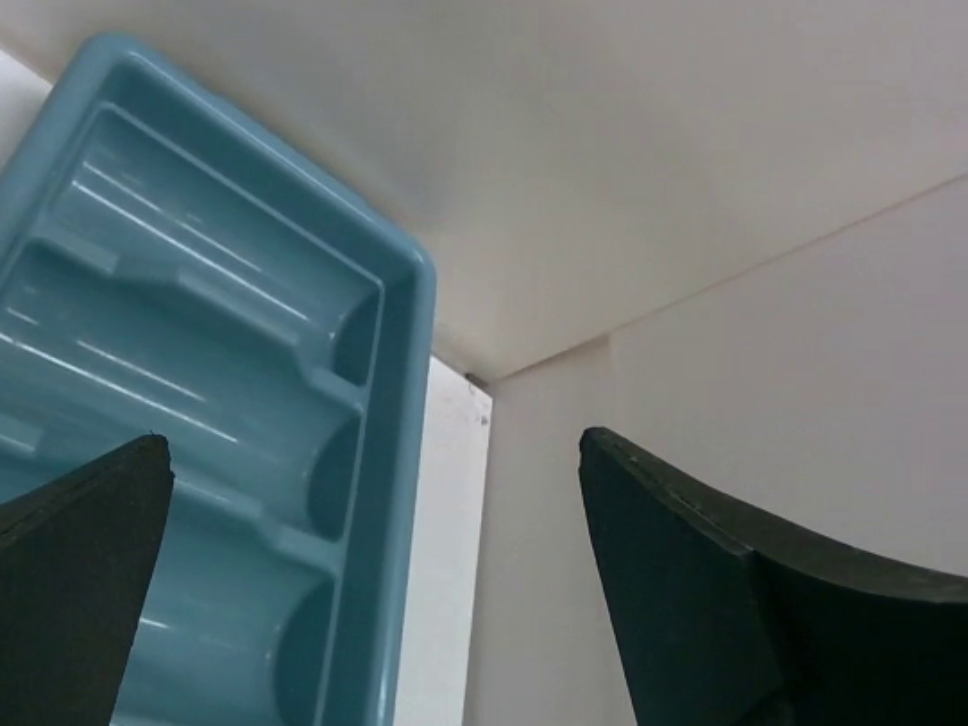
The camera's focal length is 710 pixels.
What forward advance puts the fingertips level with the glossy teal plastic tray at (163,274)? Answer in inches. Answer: 8.9 in along the approach axis.
